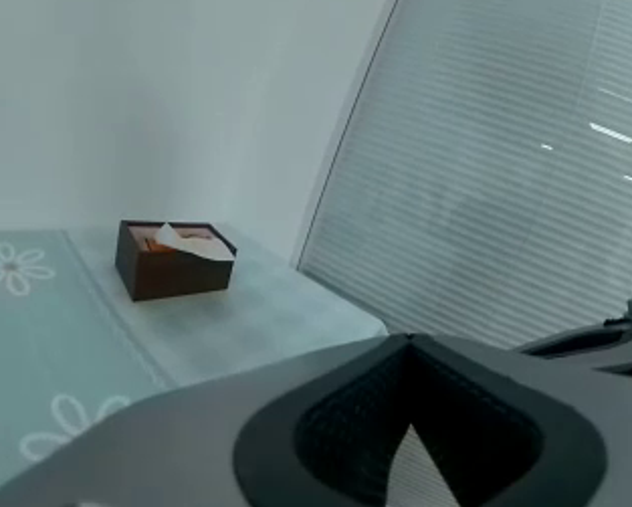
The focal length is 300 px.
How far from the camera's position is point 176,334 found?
1.678 feet

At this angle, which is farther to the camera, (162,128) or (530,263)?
(162,128)

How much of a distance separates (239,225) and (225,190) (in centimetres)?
11.5

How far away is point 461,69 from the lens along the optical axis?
585 millimetres

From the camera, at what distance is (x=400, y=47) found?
66.3 cm

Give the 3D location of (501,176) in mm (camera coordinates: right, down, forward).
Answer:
(403, -163, 568)

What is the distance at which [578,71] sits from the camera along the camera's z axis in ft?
1.405

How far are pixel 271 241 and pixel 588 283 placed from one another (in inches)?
32.98

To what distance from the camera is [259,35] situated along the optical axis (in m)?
0.766

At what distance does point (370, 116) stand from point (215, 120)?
43.0 centimetres

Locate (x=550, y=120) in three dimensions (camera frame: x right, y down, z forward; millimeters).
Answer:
(501, -285, 487)

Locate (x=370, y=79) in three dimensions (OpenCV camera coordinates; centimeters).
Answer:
(12.4, -45.9, 72.0)

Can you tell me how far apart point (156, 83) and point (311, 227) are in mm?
522

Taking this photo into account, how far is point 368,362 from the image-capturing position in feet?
0.312

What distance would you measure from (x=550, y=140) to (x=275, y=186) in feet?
2.447

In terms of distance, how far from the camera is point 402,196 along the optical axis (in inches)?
27.74

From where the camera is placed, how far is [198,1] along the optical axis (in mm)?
590

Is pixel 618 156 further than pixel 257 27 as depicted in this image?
No

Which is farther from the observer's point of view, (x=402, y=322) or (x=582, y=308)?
(x=402, y=322)

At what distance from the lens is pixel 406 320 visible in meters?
0.734

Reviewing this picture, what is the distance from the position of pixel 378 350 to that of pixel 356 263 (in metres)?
0.694
